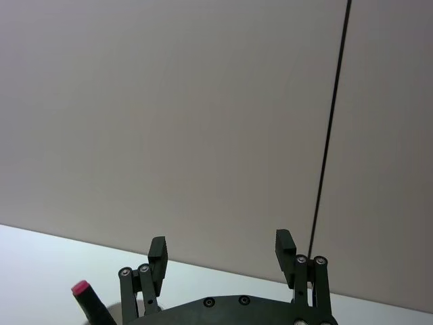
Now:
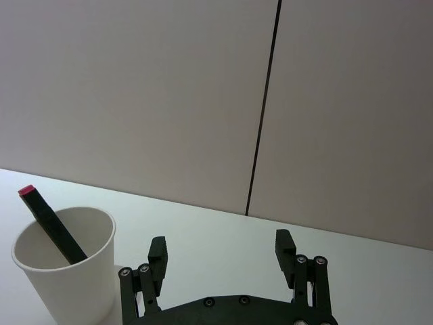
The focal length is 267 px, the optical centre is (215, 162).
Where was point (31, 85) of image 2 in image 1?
[83, 159]
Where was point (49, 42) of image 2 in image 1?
[103, 118]
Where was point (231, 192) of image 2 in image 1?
hidden
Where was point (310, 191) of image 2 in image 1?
[392, 269]
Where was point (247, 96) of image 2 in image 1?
[312, 166]
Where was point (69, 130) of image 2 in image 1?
[117, 201]
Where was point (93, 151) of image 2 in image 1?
[140, 222]
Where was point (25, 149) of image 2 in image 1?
[72, 219]
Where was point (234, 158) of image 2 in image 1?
[297, 232]
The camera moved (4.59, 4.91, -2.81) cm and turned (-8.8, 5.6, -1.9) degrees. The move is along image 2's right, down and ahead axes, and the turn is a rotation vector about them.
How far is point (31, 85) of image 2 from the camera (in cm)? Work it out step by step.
Same point in image 1: (83, 159)
Lens distortion: small
With the camera's turn undone = (83, 159) rotated by (8.8, -5.6, 1.9) degrees = (47, 111)
Parallax in y = 111 − 85 = 26 px
Pixels from centre = 111 − 162 = -51 px
Depth = (focal length × move down − pixels from centre × move ahead) / parallax = (267 × 4.91 − (-51) × (-2.81)) / 26 = (1310.97 − 143.31) / 26 = 1167.66 / 26 = 44.9 cm
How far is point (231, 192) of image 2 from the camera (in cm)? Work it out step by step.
Same point in image 1: hidden, so can't triangulate
Depth ≈ 46.4 cm
